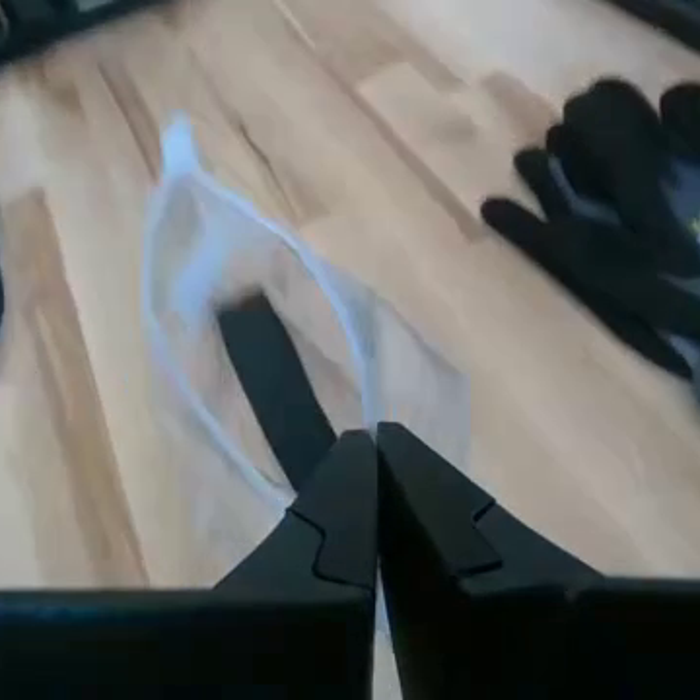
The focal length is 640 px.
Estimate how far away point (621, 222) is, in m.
0.31
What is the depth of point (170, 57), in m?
0.51
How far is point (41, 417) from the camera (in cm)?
32.2
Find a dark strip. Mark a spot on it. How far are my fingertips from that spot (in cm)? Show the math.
Where the fingertips would meet: at (372, 458), depth: about 10.9 cm
Dark strip: at (271, 391), depth: about 30.4 cm
Forward = object depth - fingertip depth = 30.4 - 10.9 = 19.5 cm
Right of the fingertips: about -2.9 cm
Down from the fingertips: about 0.1 cm
Distance = sqrt(forward^2 + right^2 + down^2) = sqrt(19.5^2 + (-2.9)^2 + 0.1^2) = 19.7 cm
